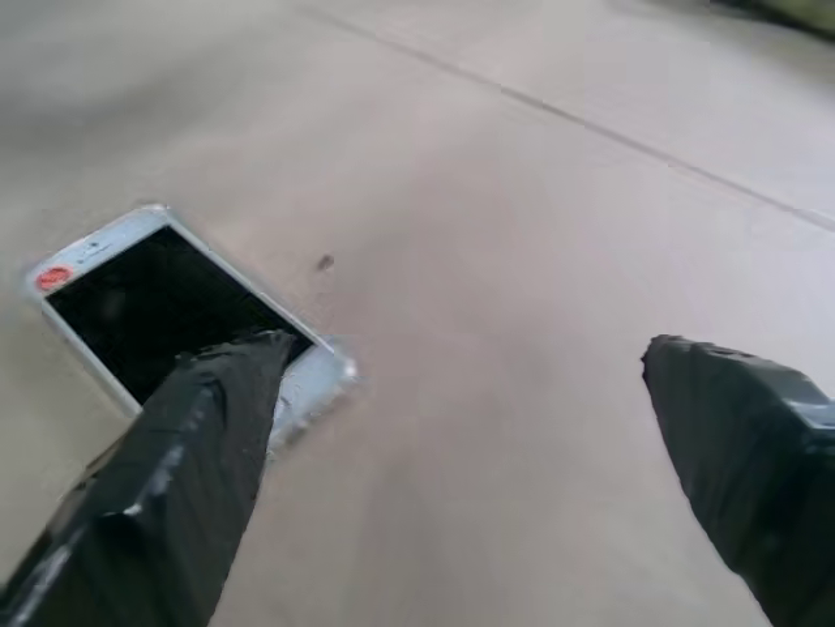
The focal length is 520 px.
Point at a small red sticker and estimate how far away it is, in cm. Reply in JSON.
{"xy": [56, 274], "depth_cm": 19.7}
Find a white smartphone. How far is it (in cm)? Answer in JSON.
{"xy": [137, 294], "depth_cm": 18.9}
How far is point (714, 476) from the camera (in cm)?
7.6
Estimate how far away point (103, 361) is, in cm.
17.3
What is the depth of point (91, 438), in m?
0.157
